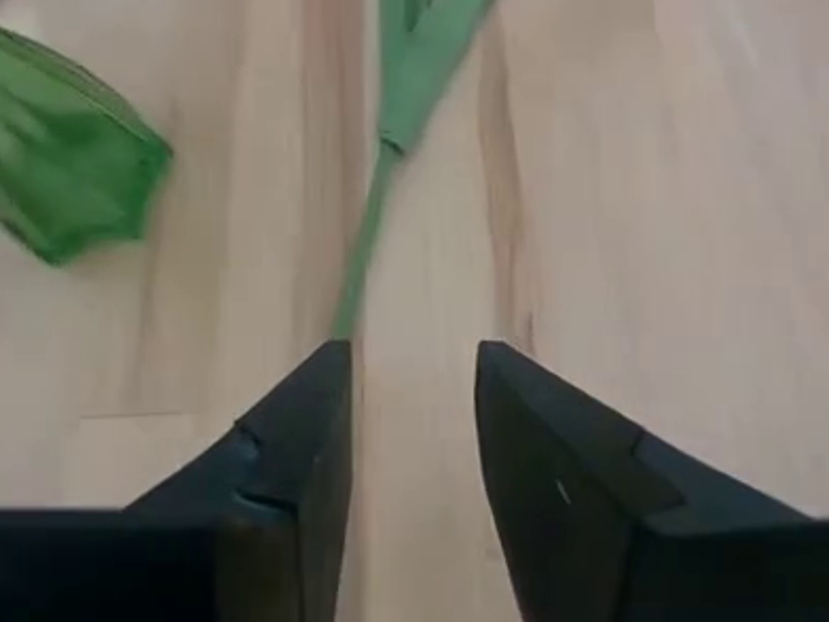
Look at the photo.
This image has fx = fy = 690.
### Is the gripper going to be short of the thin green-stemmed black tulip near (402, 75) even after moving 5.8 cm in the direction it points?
Yes.

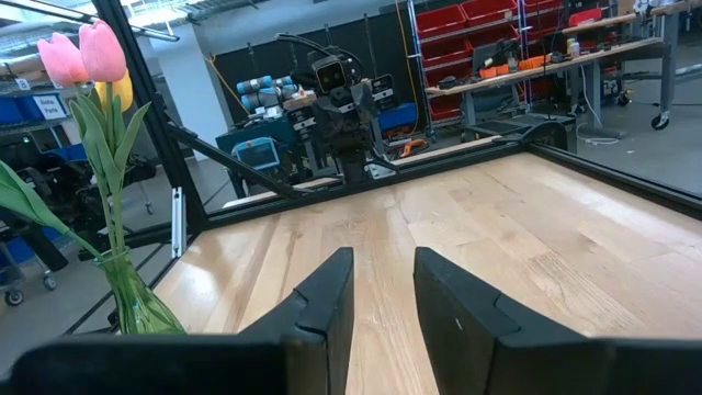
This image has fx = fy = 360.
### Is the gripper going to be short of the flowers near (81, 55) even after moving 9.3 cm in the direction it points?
Yes.

